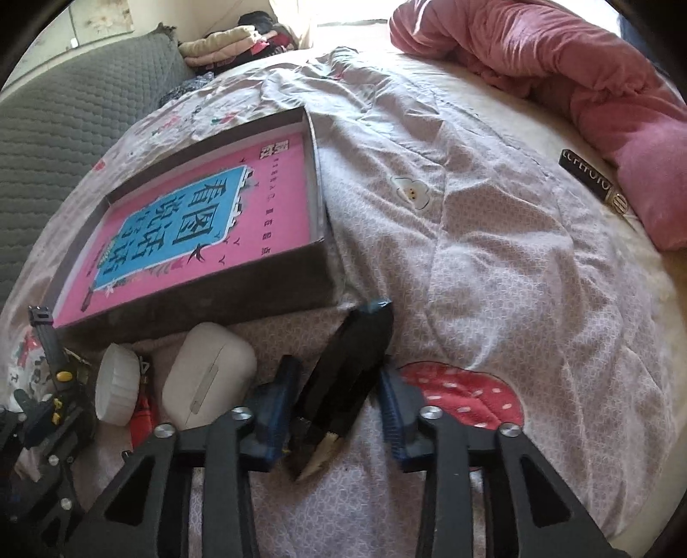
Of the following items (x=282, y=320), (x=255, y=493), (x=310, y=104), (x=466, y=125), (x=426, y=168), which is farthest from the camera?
(x=310, y=104)

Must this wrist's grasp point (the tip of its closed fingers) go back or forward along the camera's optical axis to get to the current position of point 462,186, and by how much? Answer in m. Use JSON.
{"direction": "forward", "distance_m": 0.029}

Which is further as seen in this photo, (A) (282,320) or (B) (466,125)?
(B) (466,125)

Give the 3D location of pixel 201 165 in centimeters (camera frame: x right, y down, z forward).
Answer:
(-15.9, -14.9, 25.1)

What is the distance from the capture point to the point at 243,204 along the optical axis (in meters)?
0.18

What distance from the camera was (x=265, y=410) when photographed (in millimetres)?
83

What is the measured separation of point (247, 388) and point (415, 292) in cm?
8.8

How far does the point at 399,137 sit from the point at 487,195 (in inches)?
5.10

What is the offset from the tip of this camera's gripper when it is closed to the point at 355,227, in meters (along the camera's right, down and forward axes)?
(0.007, -0.071, 0.006)

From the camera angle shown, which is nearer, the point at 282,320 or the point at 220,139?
the point at 282,320

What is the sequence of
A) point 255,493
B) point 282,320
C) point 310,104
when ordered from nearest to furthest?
point 255,493, point 282,320, point 310,104

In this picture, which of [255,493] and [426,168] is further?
[426,168]

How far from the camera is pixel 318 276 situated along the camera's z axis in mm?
112

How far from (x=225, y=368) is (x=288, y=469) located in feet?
0.17

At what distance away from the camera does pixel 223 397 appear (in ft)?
0.34

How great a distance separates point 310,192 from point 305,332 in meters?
0.10

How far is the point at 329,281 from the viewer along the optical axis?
0.12 m

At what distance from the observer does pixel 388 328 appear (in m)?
0.10

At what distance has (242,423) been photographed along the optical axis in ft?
0.24

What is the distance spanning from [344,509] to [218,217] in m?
0.20

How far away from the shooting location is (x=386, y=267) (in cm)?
12.2

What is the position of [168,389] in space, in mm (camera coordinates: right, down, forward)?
(-86, 48, 108)

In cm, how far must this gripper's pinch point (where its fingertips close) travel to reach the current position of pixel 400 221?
9.0

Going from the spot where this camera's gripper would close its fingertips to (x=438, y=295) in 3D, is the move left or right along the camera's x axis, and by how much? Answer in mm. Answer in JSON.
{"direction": "right", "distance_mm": 44}

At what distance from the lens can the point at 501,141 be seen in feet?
0.69

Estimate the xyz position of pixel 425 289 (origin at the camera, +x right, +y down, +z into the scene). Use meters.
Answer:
(0.039, -0.002, 0.115)
